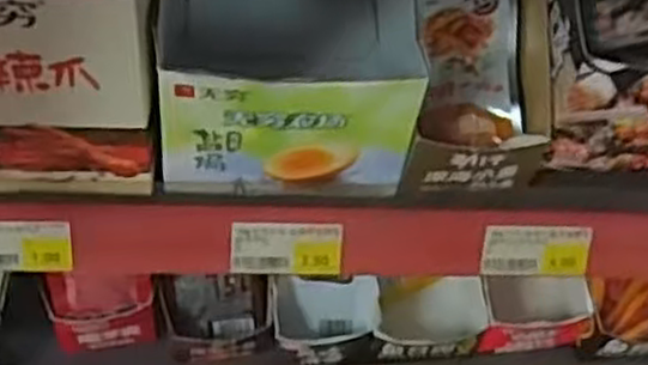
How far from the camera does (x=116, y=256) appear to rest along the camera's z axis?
0.631 metres

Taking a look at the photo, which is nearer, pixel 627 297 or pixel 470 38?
pixel 470 38

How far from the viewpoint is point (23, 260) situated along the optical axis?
49.8cm

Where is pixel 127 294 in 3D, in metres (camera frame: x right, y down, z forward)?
(-0.139, 0.079, 0.651)

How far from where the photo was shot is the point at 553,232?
1.717ft

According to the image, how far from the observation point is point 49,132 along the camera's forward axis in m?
0.446

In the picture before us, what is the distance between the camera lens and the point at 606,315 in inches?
27.51

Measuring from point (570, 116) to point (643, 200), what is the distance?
0.104m

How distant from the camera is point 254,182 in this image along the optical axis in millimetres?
486

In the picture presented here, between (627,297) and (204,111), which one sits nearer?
(204,111)

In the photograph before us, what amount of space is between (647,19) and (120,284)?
384mm

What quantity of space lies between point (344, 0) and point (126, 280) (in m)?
0.246

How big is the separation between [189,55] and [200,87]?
6.08 inches

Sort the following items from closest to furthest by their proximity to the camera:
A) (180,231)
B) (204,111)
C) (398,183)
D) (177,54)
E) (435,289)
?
(204,111) → (398,183) → (177,54) → (180,231) → (435,289)

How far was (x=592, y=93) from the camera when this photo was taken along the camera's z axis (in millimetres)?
467

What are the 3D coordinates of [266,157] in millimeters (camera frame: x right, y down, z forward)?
(-29, -13, 470)

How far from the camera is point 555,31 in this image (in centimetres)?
48.6

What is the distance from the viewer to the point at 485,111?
0.512 m

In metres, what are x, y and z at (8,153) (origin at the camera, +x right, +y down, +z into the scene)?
(-0.158, -0.014, 0.460)

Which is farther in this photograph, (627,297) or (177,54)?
(627,297)

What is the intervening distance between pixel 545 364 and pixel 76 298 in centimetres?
36.6

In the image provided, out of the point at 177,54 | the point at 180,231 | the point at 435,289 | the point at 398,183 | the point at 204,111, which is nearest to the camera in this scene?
the point at 204,111

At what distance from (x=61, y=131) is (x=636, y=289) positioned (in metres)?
0.433
